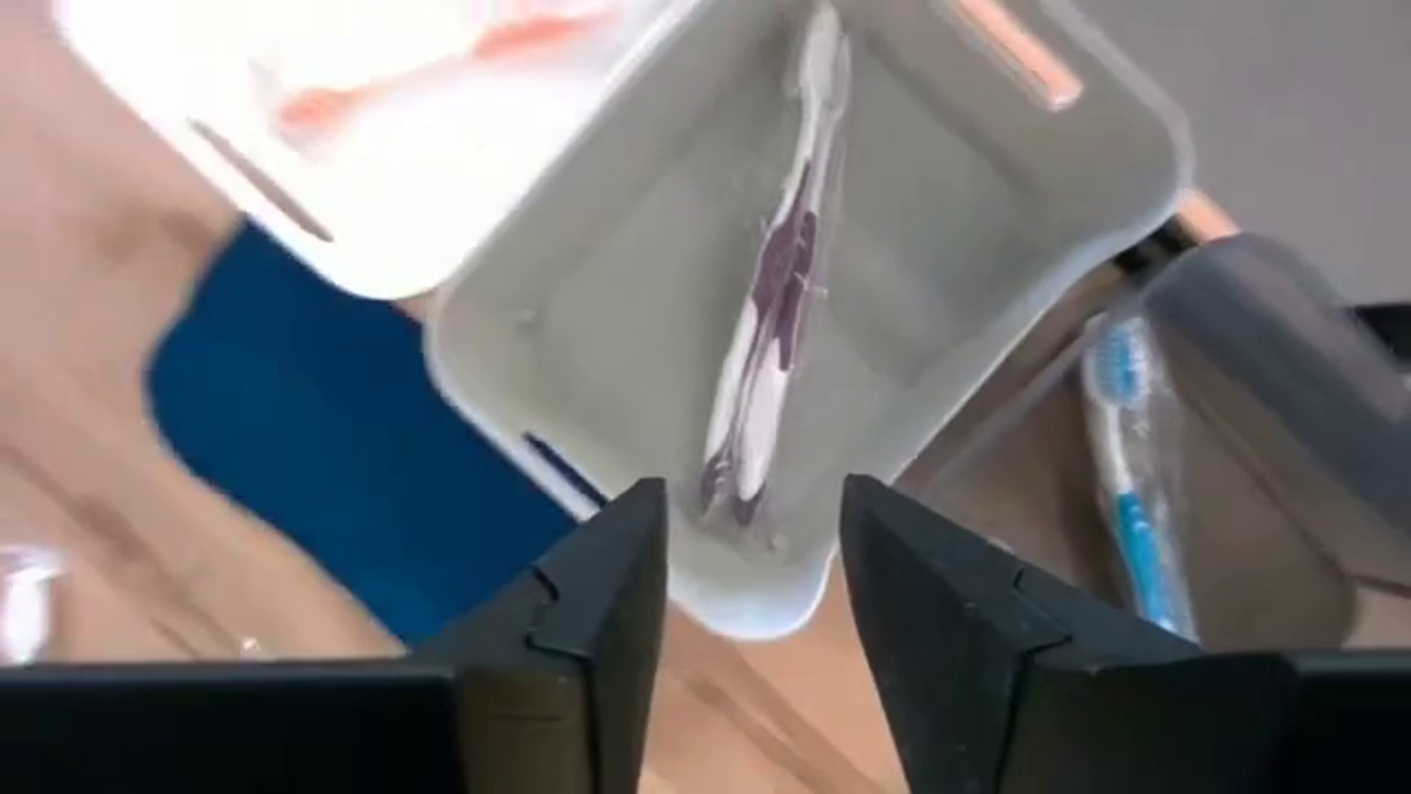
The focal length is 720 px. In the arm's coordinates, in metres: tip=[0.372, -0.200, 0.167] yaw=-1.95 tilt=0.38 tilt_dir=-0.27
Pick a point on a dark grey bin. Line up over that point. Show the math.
Dark grey bin: at (1277, 378)
Going straight down, the gripper lands at: (749, 448)
Error right in the picture ~ 0.186 m
Error up in the picture ~ 0.027 m
Picture right, in the arm's axes = (cos(yaw), sin(yaw)) = (cos(-1.95), sin(-1.95)) = (-0.370, -0.929)
Picture up, in the arm's axes = (-sin(yaw), cos(yaw)) = (0.929, -0.370)
Move = error right * picture right + error up * picture up = 0.186 * (-0.370, -0.929) + 0.027 * (0.929, -0.370) = (-0.044, -0.183) m
New position = tip + move = (0.372, -0.200) + (-0.044, -0.183) = (0.328, -0.383) m
Length of the move = sqrt((-0.044)**2 + (-0.183)**2) = 0.188 m
Lined up before moving (within 0.02 m)? 0.188 >= 0.02, so no
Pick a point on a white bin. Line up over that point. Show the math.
White bin: at (442, 133)
Going straight down, the gripper lands at: (749, 448)
Error right in the picture ~ -0.117 m
Error up in the picture ~ 0.118 m
Picture right, in the arm's axes = (cos(yaw), sin(yaw)) = (cos(-1.95), sin(-1.95)) = (-0.370, -0.929)
Picture up, in the arm's axes = (-sin(yaw), cos(yaw)) = (0.929, -0.370)
Move = error right * picture right + error up * picture up = -0.117 * (-0.370, -0.929) + 0.118 * (0.929, -0.370) = (0.153, 0.065) m
New position = tip + move = (0.372, -0.200) + (0.153, 0.065) = (0.525, -0.135) m
Length of the move = sqrt(0.153**2 + 0.065**2) = 0.166 m
Lined up before moving (within 0.02 m)? 0.166 >= 0.02, so no
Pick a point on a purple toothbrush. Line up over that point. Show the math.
Purple toothbrush: at (770, 287)
Going straight down, the gripper lands at: (749, 448)
Error right in the picture ~ 0.007 m
Error up in the picture ~ 0.060 m
Picture right, in the arm's axes = (cos(yaw), sin(yaw)) = (cos(-1.95), sin(-1.95)) = (-0.370, -0.929)
Picture up, in the arm's axes = (-sin(yaw), cos(yaw)) = (0.929, -0.370)
Move = error right * picture right + error up * picture up = 0.007 * (-0.370, -0.929) + 0.060 * (0.929, -0.370) = (0.053, -0.029) m
New position = tip + move = (0.372, -0.200) + (0.053, -0.029) = (0.425, -0.229) m
Length of the move = sqrt(0.053**2 + (-0.029)**2) = 0.060 m
Lined up before moving (within 0.02 m)? 0.060 >= 0.02, so no
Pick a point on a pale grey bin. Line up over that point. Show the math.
Pale grey bin: at (949, 243)
Going straight down, the gripper lands at: (749, 448)
Error right in the picture ~ 0.076 m
Error up in the picture ~ 0.078 m
Picture right, in the arm's axes = (cos(yaw), sin(yaw)) = (cos(-1.95), sin(-1.95)) = (-0.370, -0.929)
Picture up, in the arm's axes = (-sin(yaw), cos(yaw)) = (0.929, -0.370)
Move = error right * picture right + error up * picture up = 0.076 * (-0.370, -0.929) + 0.078 * (0.929, -0.370) = (0.044, -0.099) m
New position = tip + move = (0.372, -0.200) + (0.044, -0.099) = (0.416, -0.299) m
Length of the move = sqrt(0.044**2 + (-0.099)**2) = 0.108 m
Lined up before moving (within 0.02 m)? 0.108 >= 0.02, so no
